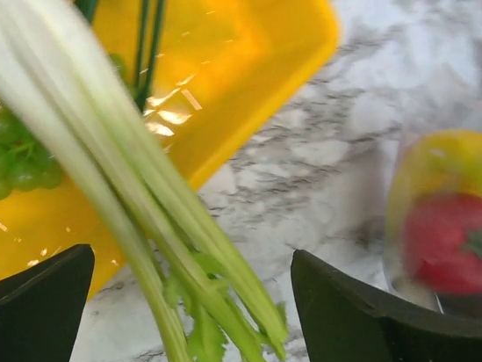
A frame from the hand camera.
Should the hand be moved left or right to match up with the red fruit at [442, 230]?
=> right
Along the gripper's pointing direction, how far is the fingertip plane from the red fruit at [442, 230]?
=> approximately 7.7 cm
